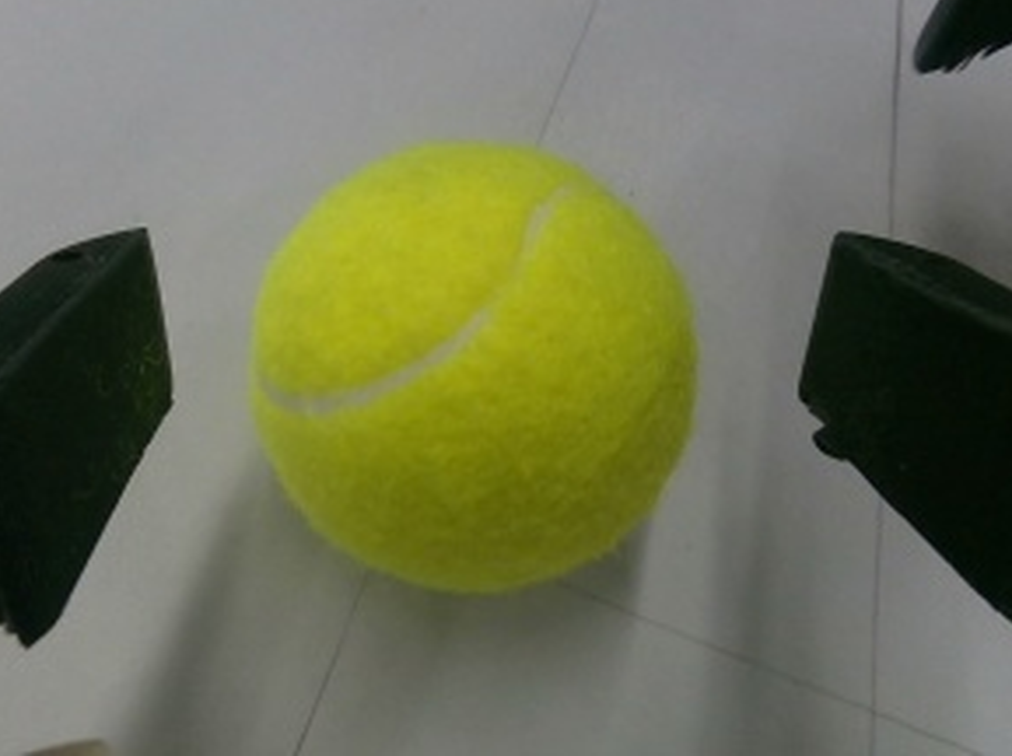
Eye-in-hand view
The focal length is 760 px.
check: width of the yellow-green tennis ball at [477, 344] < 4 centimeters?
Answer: no
